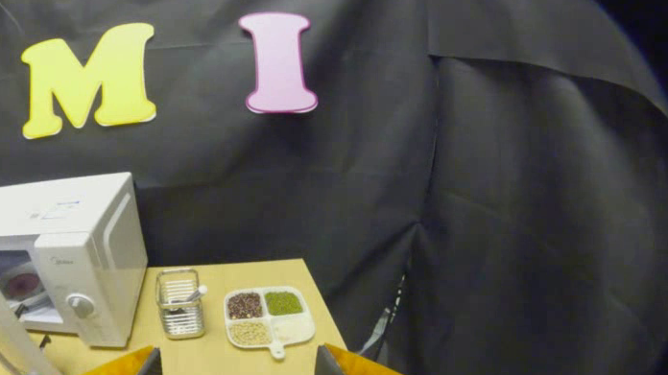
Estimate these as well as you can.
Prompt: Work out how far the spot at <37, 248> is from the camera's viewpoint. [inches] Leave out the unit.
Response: 9.9

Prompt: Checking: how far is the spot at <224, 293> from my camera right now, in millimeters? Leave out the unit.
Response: 572

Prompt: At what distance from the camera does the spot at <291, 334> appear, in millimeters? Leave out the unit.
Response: 474

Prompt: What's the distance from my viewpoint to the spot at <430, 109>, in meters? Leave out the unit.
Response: 0.865

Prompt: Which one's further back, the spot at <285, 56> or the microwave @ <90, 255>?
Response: spot at <285, 56>

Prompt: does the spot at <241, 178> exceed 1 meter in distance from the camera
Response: No.

